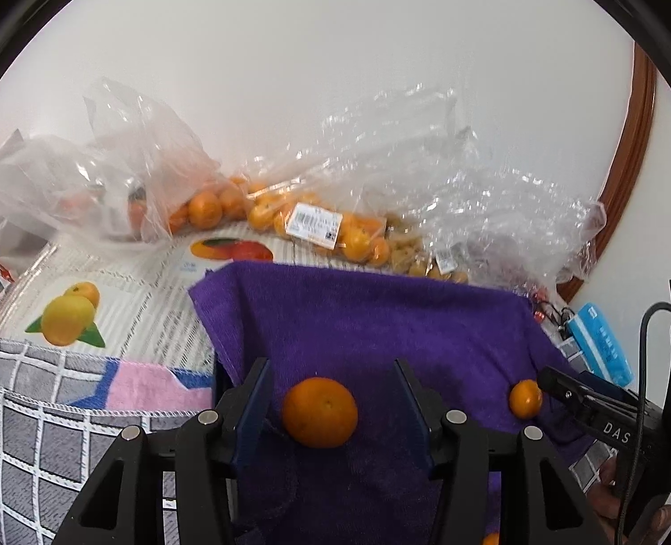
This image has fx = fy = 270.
Prompt: Estimate depth: the purple towel located at (381, 324). I need it in inches. Format: JSON
Response: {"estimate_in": 8.9}

Prompt: If I'm looking through this camera, how far away is the larger mandarin located at (320, 411) in inches? Format: JSON
Response: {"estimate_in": 4.8}

Prompt: depth from camera for the point at (128, 304)
I need it in inches. Format: JSON
Response: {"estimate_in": 6.6}

Prompt: Give the depth of the point at (340, 523) relative to the camera. I need it in inches. Format: JSON
Response: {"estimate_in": 3.8}

Prompt: closer to camera: the point at (411, 93) or the point at (271, 459)? Format: JSON
Response: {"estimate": "point at (271, 459)"}

Prompt: What's the straight distance from the larger mandarin located at (320, 411) over to the purple towel located at (381, 324) in inches? Format: JSON
Response: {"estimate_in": 4.6}

Prompt: Depth estimate for the point at (217, 344), please. I need it in inches. Format: JSON
Response: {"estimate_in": 5.2}

Prompt: Tell me how far into the scene the point at (266, 337) sits, measured from the camera. I need it in inches. Format: JSON
Response: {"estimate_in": 7.1}

